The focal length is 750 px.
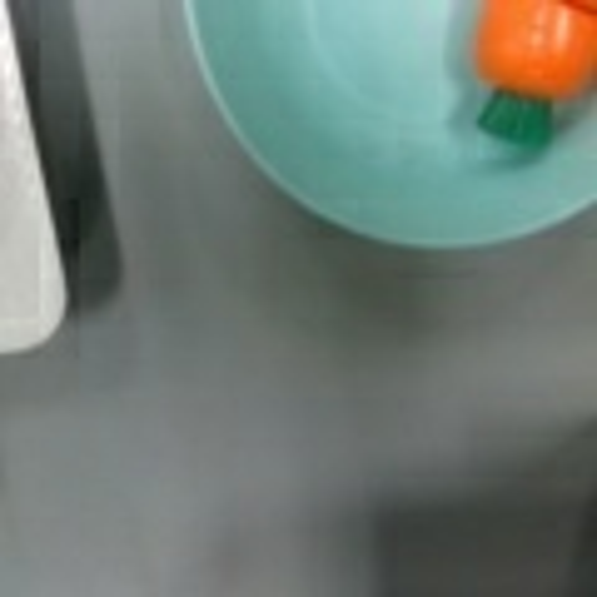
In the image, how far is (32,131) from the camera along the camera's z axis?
205 mm

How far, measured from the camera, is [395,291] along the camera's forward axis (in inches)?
9.77

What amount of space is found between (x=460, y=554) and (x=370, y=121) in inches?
6.22

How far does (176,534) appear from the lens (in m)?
0.279

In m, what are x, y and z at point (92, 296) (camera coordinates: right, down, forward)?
(-0.077, -0.009, 0.252)

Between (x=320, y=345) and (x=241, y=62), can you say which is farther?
(x=320, y=345)

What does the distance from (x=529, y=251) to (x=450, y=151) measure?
4.4 cm

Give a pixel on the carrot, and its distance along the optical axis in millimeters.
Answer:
[549,52], 194 millimeters

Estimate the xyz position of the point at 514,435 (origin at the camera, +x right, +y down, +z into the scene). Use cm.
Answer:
(6.7, 3.9, 26.2)

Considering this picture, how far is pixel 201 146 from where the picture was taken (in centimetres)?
23.6

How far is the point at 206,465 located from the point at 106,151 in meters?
0.112

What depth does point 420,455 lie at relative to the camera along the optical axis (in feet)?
0.873

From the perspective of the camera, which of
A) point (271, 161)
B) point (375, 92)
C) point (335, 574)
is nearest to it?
point (271, 161)

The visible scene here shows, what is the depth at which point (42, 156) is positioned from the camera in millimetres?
238

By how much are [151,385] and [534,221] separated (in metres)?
0.141

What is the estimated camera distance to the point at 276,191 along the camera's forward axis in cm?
23.9

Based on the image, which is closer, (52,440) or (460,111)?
(460,111)

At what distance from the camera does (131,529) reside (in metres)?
0.278
